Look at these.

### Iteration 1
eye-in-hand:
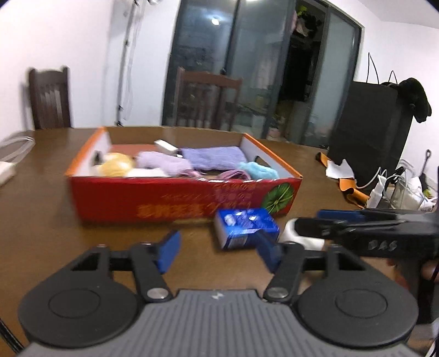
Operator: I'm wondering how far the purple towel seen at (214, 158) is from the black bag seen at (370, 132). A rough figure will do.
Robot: 19 in
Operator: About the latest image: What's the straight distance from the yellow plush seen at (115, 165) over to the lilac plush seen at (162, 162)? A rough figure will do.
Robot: 3 in
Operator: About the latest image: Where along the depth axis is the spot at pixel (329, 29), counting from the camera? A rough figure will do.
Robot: 67 in

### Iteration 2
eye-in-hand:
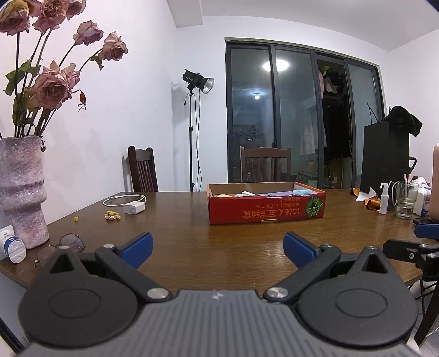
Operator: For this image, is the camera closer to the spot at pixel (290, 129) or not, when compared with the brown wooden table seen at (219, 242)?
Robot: no
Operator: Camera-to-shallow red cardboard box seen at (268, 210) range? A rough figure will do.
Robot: 20 in
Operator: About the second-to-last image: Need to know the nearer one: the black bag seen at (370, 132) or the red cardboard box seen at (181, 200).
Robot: the red cardboard box
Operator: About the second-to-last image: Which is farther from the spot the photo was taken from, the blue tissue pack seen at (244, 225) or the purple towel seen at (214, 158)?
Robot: the purple towel
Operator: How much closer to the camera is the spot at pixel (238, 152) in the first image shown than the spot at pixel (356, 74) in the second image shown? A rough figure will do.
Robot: 65 in
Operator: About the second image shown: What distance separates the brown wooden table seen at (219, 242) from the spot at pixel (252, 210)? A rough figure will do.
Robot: 5 in
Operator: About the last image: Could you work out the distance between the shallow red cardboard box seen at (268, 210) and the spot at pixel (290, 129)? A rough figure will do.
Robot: 82 in
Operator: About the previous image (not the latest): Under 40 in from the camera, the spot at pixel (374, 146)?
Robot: yes
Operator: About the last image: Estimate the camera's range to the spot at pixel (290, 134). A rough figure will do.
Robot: 91 in
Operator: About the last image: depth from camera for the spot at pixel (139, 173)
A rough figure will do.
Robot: 42 in
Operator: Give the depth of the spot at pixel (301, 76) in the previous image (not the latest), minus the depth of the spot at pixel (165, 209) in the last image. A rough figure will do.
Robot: 77 in
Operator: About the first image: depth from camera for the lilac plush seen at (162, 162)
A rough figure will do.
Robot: 13 in
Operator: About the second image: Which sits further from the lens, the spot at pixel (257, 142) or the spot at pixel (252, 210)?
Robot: the spot at pixel (257, 142)
